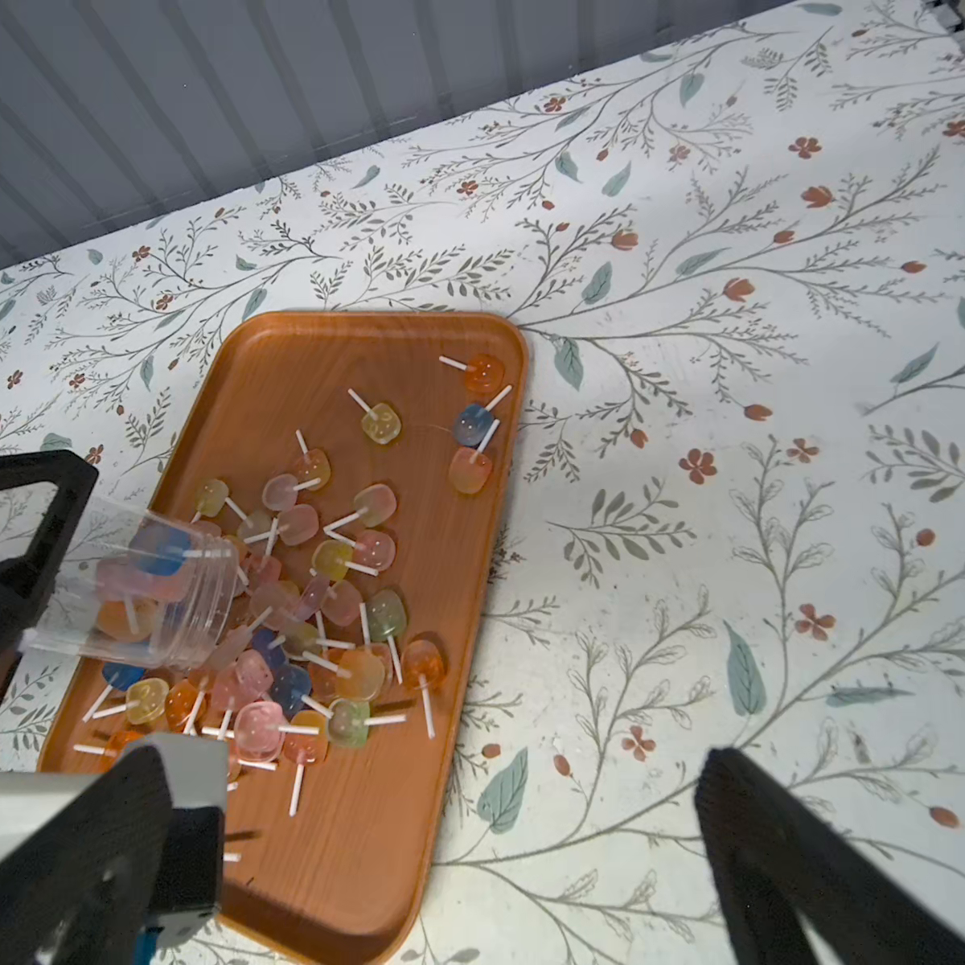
### what sideways move puts the gripper in line with the brown tray @ column 322, row 889 in cm?
5.2 left

### In the gripper's own coordinates, how far up or down is the brown tray @ column 322, row 889 from its approach axis in cm?
16.8 down

### Measured only along the gripper's pointing direction, how far away from the fingertips is the brown tray @ column 322, row 889 in cm? Number only.
7.2

